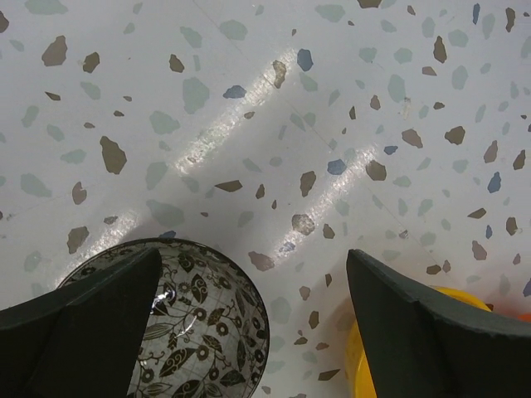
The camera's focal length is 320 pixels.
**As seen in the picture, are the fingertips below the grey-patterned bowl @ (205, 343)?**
No.

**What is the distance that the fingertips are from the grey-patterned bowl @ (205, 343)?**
The gap is 103 millimeters.

